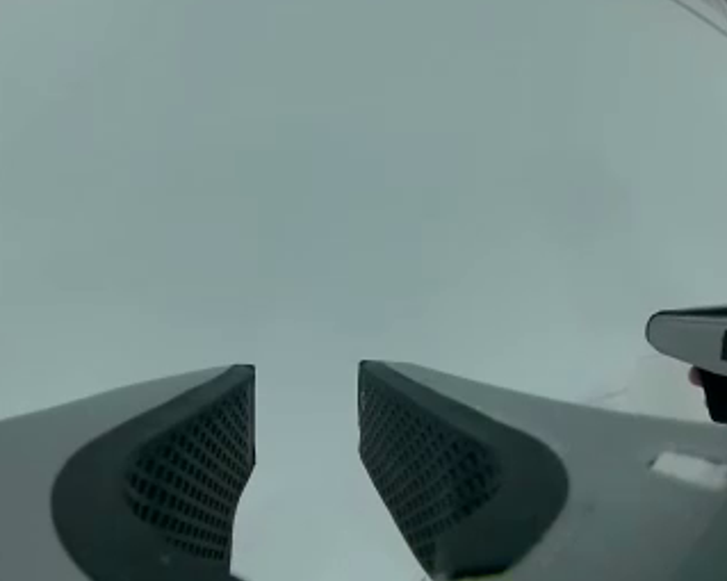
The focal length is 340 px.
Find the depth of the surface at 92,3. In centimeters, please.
It's about 35.1 cm away.
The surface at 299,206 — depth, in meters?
It's about 0.440 m away.
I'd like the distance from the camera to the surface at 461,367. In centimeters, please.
It's about 48.7 cm away.
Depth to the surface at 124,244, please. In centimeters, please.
Approximately 38.8 cm.
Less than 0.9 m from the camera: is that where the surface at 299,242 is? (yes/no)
yes
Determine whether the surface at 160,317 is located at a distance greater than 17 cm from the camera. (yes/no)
yes
